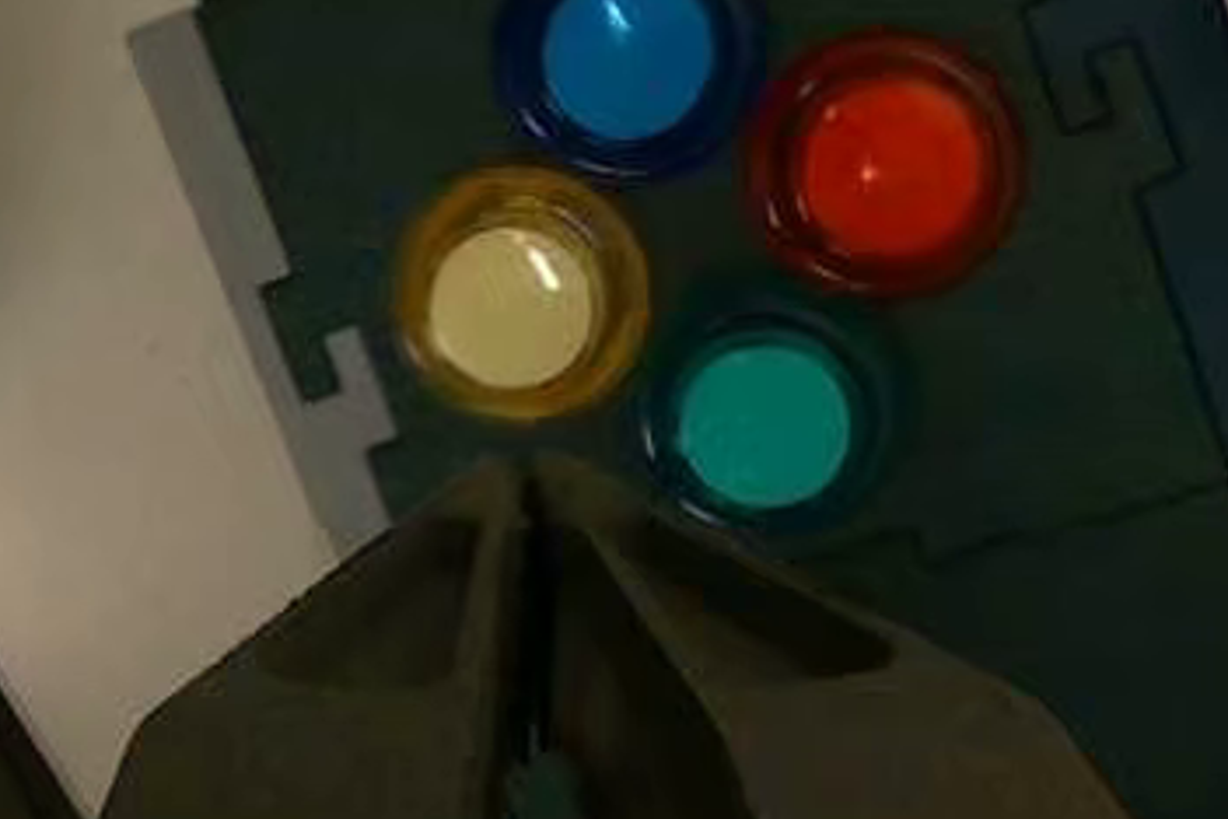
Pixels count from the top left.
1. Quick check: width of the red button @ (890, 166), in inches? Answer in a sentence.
It measures about 1.3 inches.
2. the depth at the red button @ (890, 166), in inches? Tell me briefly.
Depth: 6.9 inches.
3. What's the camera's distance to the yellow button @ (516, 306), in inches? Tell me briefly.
Approximately 7.5 inches.
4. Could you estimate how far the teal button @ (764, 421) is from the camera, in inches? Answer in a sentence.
The teal button @ (764, 421) sits about 7.2 inches away.
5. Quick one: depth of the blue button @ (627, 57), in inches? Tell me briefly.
Roughly 7.1 inches from the viewpoint.
